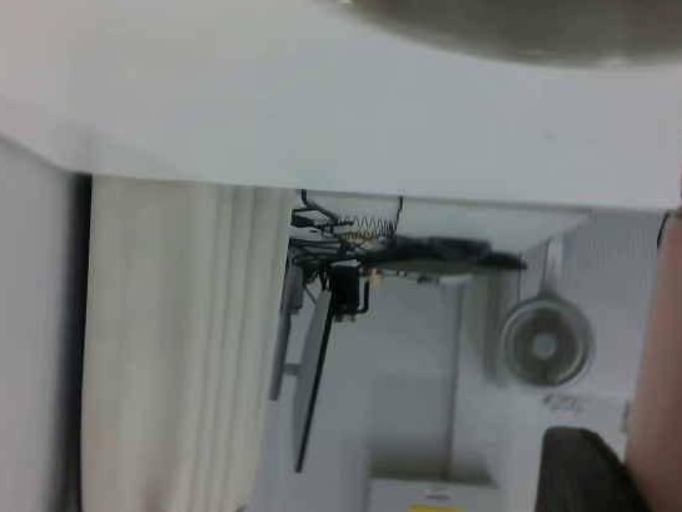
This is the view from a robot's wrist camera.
Given the spot at (249, 409) and the spot at (489, 298), the farther one from the lens is the spot at (489, 298).
The depth of the spot at (64, 351) is 71.4 centimeters.
From the lens, the spot at (98, 322) is about 70.1 centimeters away.
The spot at (617, 153) appears at a camera distance of 48.3 centimeters.
Along the camera's viewing axis, the spot at (332, 403) is 268.8 centimeters out.
